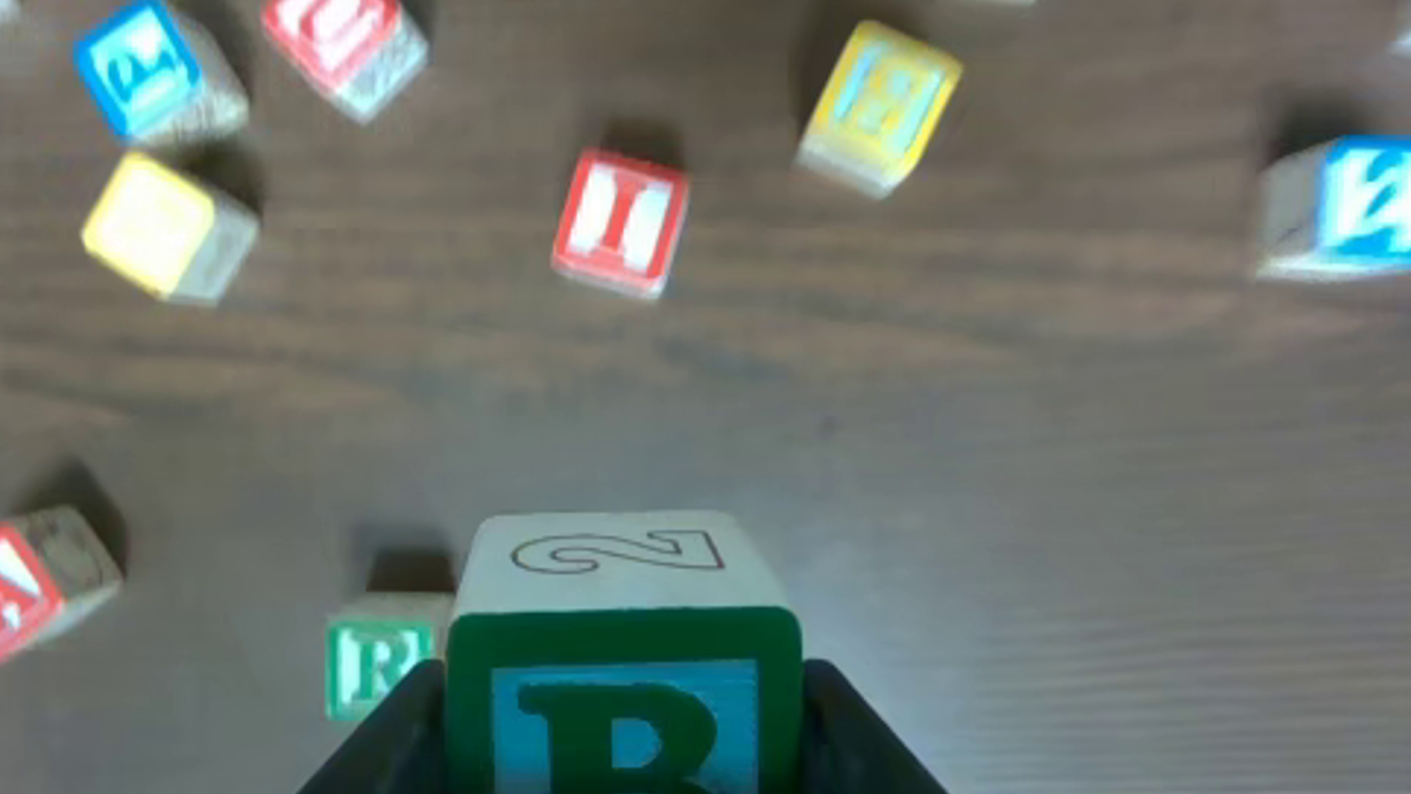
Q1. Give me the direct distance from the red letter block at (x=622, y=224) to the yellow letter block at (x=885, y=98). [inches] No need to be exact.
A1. 3

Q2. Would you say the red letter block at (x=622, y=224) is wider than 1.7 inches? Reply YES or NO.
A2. NO

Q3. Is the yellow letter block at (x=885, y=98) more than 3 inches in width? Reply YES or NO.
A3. NO

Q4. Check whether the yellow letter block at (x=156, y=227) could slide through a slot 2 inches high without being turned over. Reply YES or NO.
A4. YES

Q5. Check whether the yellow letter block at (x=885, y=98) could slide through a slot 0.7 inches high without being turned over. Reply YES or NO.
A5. NO

